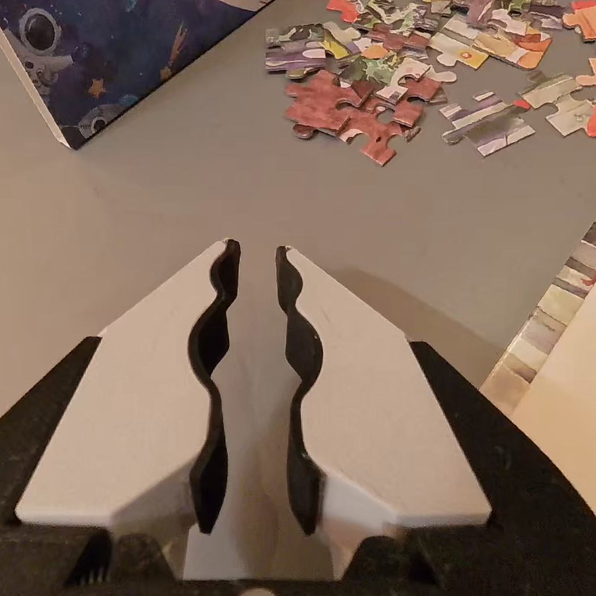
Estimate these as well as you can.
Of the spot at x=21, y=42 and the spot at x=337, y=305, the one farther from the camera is the spot at x=21, y=42.
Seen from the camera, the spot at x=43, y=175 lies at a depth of 20.9 cm.
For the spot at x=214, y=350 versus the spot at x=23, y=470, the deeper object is the spot at x=214, y=350.
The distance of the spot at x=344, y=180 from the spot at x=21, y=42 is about 14.1 cm.
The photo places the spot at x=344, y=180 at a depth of 21.7 cm.
